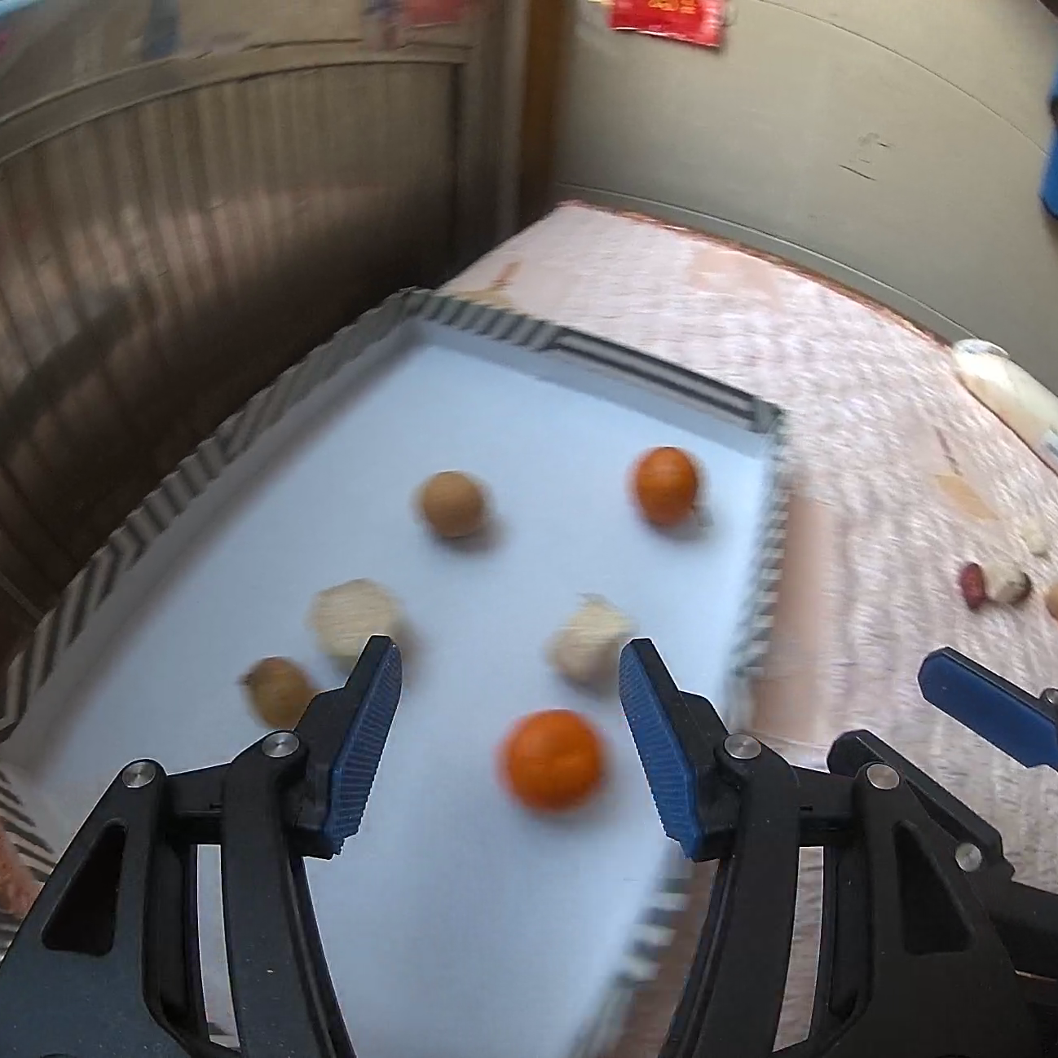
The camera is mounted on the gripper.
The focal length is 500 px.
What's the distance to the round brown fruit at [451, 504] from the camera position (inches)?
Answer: roughly 7.4 inches
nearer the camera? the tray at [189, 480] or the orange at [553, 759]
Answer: the orange
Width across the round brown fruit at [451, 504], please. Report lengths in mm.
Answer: roughly 26 millimetres
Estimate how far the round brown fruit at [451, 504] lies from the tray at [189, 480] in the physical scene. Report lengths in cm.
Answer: roughly 11.4 centimetres
